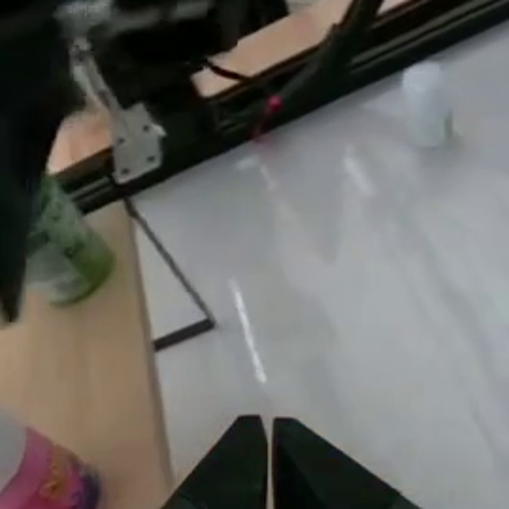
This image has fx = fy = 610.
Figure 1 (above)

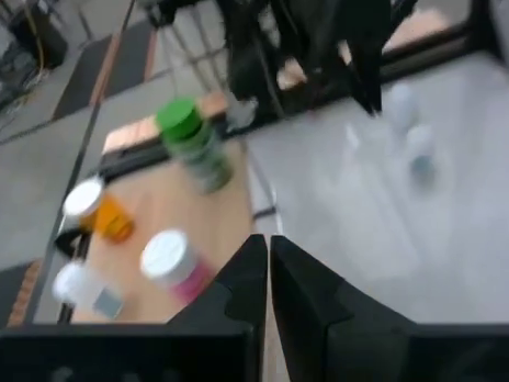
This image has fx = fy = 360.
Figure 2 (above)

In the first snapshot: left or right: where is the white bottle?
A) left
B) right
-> B
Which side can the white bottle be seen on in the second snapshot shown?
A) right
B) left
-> B
